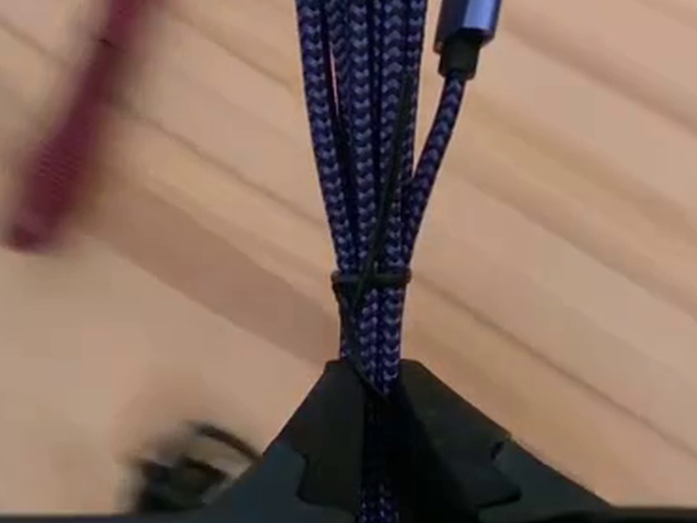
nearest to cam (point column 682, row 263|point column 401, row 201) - Point column 401, row 201
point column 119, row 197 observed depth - 24.2 centimeters
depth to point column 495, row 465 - 6.8 centimeters
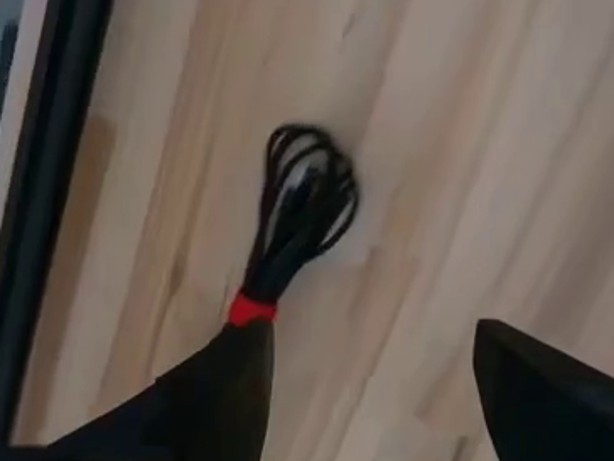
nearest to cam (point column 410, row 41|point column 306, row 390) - Point column 410, row 41
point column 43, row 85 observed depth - 26.2 centimeters
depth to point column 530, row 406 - 8.1 centimeters
